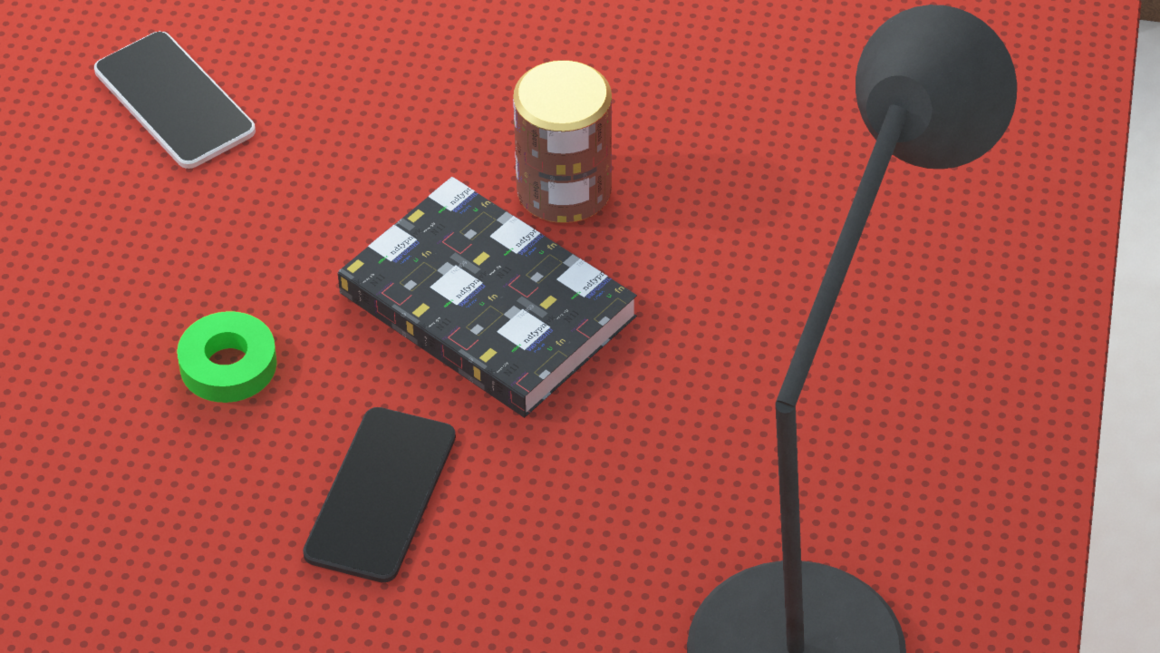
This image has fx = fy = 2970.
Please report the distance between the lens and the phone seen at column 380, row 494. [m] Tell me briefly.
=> Maybe 2.12 m.
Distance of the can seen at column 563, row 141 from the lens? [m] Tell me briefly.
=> I'd say 2.22 m.
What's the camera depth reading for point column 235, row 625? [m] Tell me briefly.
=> I'd say 2.06 m.
